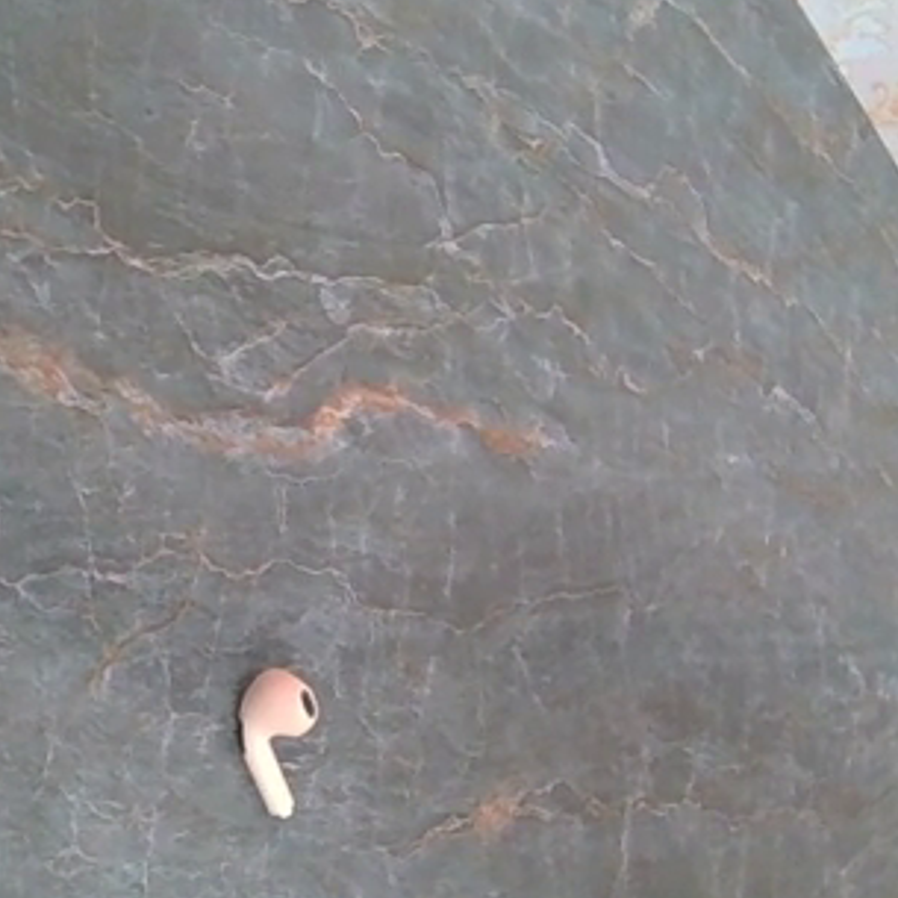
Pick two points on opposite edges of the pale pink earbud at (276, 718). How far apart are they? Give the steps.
Physical span ≈ 2.6 cm
Endpoints: (259, 787), (288, 673)
Span in the image = √((288 - 259)² + (787 - 673)²) = 118 px
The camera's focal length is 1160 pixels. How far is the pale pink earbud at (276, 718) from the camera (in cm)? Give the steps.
Distance from the camera = focal length · physical span / span in the image = 1160 · 2.6 / 118 = 25.6 cm
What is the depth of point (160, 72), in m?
0.246
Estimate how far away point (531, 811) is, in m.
0.316
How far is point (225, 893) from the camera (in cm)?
24.9
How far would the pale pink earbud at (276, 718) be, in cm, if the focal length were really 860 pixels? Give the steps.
Distance from the camera = focal length · physical span / span in the image = 860 · 2.6 / 118 = 18.9 cm
